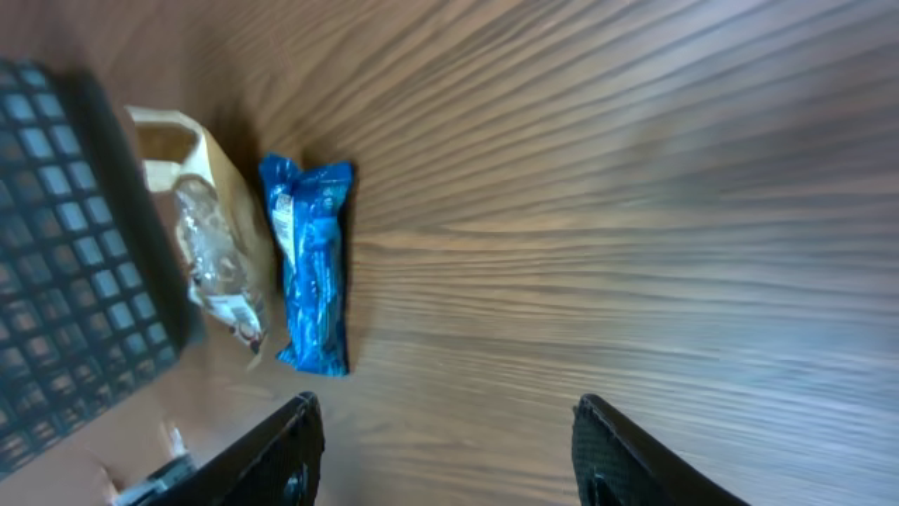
How far the fingers are from the blue packet at pixel (304, 191)? Give it in cm.
roughly 21.7 centimetres
